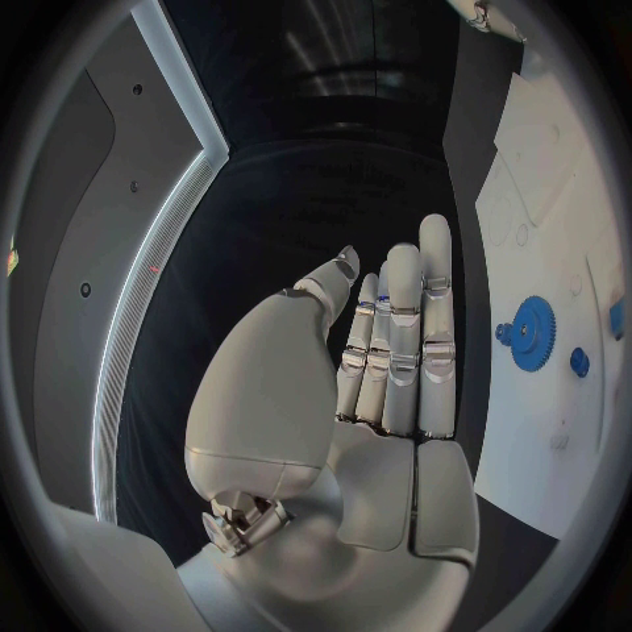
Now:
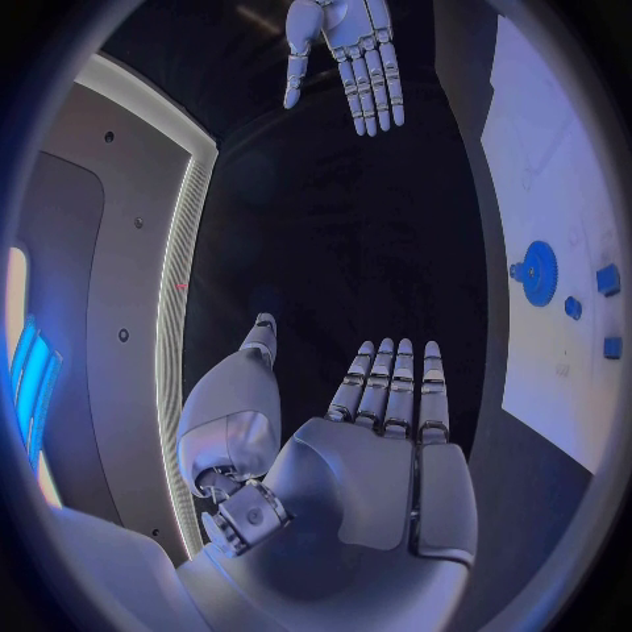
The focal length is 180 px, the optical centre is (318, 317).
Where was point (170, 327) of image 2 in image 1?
[132, 305]
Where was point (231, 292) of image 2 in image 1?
[199, 295]
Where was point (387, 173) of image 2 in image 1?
[377, 228]
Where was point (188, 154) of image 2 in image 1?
[201, 147]
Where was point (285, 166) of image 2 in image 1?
[283, 193]
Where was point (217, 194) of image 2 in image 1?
[215, 196]
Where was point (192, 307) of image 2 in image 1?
[159, 295]
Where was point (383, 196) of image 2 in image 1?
[368, 249]
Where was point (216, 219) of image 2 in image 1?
[207, 219]
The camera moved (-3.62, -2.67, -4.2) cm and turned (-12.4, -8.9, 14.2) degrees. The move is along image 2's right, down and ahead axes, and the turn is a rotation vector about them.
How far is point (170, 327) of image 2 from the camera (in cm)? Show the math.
Match in image 1: (132, 305)
Lens distortion: too large to triangulate
Depth ≈ 105.6 cm
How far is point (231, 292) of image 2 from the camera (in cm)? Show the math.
Match in image 1: (199, 295)
Lens distortion: too large to triangulate
Depth ≈ 97.2 cm
